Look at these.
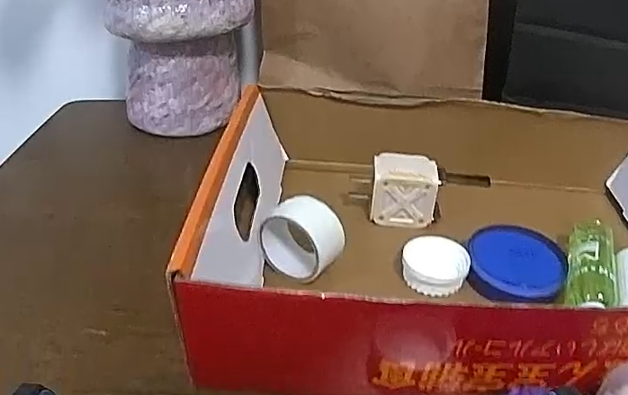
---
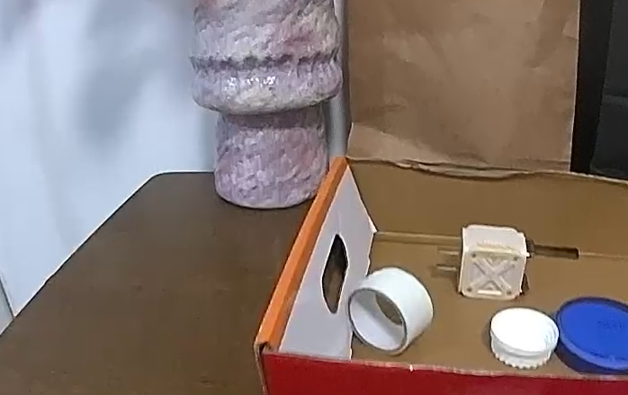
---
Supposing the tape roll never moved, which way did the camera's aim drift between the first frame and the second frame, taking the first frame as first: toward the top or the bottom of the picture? the top
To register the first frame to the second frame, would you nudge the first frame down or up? down
